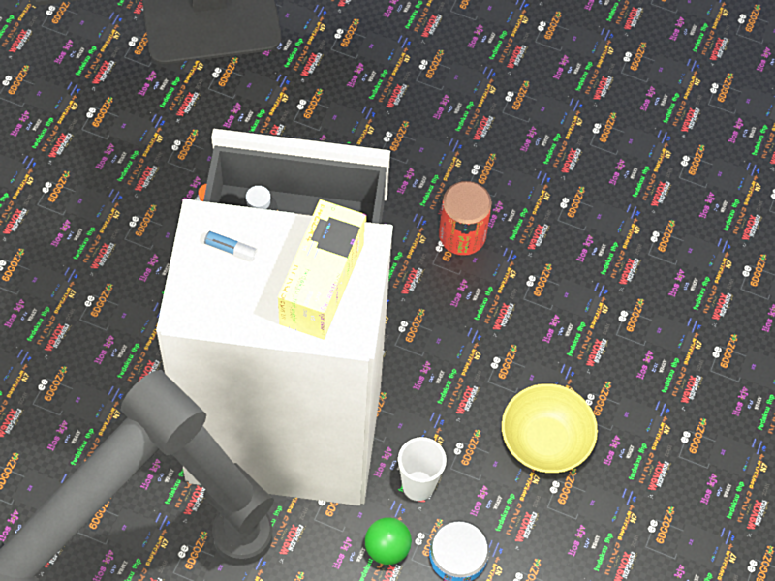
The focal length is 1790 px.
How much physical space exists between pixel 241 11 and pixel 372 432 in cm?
82.7

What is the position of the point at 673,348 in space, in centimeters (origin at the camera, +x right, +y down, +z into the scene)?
(43.9, 8.8, 274.0)

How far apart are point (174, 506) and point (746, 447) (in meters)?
0.852

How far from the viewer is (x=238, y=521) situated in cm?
240.4

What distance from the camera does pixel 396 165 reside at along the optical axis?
2.871 metres

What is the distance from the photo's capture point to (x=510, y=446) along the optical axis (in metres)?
2.615

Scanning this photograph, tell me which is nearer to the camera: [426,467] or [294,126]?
[426,467]

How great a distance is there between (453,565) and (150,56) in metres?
1.001

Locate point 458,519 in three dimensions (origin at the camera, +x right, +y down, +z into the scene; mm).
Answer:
(104, 334, 2604)

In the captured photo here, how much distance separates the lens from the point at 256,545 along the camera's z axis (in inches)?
99.99

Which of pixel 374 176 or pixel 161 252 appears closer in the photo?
pixel 374 176

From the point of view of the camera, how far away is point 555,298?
277.2cm

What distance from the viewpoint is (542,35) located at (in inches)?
117.87

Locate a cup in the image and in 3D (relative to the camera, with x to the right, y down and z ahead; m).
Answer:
(420, 467), at (0.049, 0.259, 2.618)

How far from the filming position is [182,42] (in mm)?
2952

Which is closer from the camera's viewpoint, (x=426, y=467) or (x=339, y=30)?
(x=426, y=467)

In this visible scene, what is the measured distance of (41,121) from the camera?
2.886 m

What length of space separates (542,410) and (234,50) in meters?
0.798

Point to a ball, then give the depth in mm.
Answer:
[387, 540], 2518 mm
